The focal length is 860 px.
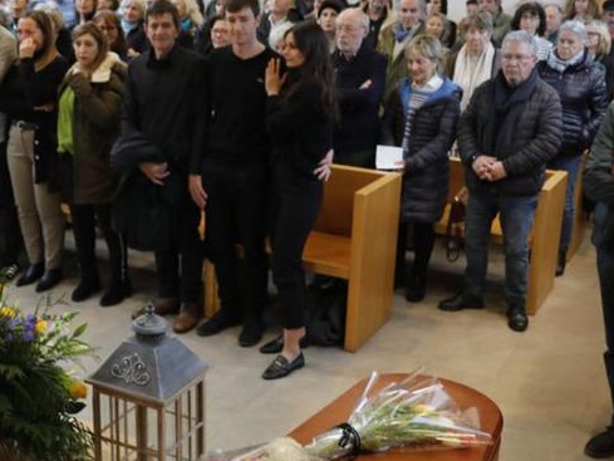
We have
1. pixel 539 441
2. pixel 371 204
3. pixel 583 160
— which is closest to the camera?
pixel 539 441

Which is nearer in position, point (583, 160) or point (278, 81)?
point (278, 81)

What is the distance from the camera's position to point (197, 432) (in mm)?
2443

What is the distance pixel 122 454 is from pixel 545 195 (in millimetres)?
2773

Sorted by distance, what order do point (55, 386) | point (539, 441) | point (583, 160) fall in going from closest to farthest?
point (55, 386), point (539, 441), point (583, 160)

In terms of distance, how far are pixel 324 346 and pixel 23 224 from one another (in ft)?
6.28

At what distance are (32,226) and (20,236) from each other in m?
0.55

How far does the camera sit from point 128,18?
22.0 ft

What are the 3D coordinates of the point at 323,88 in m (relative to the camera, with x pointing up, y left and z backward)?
(0.60, -0.07, -3.67)

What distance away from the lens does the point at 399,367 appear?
13.4ft

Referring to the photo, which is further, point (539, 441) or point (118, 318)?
point (118, 318)

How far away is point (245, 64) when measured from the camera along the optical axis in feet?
12.8

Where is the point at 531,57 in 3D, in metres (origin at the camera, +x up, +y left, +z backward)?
(0.87, -1.13, -4.28)

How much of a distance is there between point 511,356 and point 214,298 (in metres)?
1.55

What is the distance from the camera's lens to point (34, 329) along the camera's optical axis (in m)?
2.41

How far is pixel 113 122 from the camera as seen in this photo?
14.6 feet

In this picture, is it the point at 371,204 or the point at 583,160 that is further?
the point at 583,160

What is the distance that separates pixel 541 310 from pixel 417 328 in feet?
2.62

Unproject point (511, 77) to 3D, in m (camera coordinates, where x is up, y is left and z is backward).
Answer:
(0.77, -1.03, -4.30)

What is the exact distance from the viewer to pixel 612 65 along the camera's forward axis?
6.76 metres

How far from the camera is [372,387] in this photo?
2.06 meters

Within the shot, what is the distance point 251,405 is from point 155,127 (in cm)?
144

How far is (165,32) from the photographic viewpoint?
4.10m
